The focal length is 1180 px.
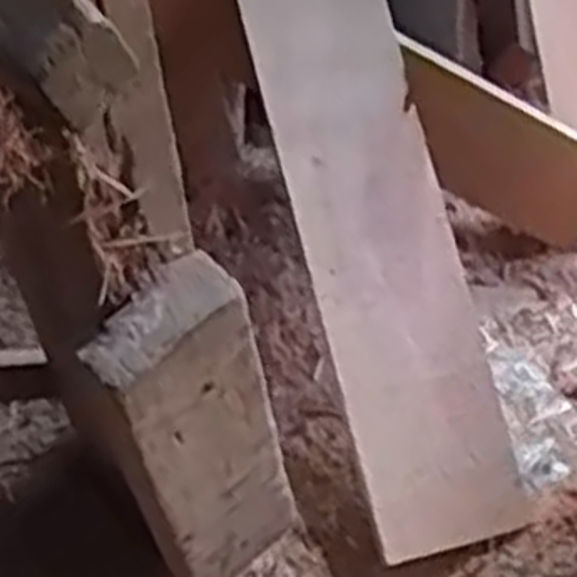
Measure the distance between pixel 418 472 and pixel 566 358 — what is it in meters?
0.18

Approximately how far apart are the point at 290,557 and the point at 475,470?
0.13 m

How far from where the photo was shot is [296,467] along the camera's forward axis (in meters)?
0.77

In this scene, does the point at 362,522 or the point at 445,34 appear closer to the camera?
the point at 362,522

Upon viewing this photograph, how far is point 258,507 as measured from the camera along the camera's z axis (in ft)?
2.12

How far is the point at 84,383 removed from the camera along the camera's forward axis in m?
0.69

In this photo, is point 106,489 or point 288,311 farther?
point 288,311

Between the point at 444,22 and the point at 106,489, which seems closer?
the point at 106,489

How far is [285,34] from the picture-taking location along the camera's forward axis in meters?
0.78

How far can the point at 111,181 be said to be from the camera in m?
0.46

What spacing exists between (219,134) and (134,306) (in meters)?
0.38

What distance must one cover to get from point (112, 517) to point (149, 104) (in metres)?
0.37

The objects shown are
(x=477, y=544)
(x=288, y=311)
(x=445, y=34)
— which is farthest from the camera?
(x=445, y=34)

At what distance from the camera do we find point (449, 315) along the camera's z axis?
771 millimetres

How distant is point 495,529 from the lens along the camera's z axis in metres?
0.75

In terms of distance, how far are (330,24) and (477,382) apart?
0.26 metres

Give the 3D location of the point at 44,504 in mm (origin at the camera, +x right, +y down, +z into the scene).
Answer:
(-157, 139, 748)

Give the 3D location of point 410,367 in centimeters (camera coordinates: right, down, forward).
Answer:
(7.7, 5.0, 75.0)

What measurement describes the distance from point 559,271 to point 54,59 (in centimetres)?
64.2

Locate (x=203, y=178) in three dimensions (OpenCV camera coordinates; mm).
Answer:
(-62, -81, 860)

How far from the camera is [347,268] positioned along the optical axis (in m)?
0.75

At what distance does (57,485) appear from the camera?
756 millimetres

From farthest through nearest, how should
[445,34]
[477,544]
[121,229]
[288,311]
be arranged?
[445,34]
[288,311]
[477,544]
[121,229]
